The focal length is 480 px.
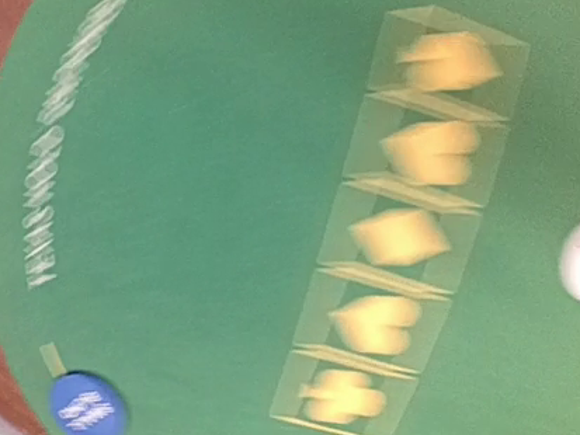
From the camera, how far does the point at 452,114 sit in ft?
0.711

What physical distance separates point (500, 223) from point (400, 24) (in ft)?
0.355

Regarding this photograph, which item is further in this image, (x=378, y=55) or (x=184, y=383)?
(x=184, y=383)

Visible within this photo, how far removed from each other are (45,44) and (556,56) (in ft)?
0.878

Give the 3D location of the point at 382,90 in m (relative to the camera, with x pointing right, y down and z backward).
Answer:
(0.044, -0.060, -0.217)

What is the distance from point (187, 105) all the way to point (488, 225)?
15.7 cm

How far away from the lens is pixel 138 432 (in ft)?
0.799

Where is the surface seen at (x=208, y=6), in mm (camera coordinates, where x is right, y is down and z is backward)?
(-39, -104, -216)

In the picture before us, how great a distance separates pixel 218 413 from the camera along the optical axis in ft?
0.785

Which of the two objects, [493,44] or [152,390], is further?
[152,390]

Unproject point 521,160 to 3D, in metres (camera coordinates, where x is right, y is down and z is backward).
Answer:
(0.115, -0.028, -0.217)

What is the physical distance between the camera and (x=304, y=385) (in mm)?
235

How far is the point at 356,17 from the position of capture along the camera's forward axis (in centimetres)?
21.4

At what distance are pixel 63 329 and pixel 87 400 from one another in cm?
4.4

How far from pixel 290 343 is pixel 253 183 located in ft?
0.266

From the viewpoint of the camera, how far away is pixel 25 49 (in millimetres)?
222

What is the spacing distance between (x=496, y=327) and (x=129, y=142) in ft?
0.683

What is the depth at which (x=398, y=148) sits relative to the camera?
220 mm

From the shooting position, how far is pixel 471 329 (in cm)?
22.8

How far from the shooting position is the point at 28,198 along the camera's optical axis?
0.231 m

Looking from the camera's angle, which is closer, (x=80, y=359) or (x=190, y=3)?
(x=190, y=3)
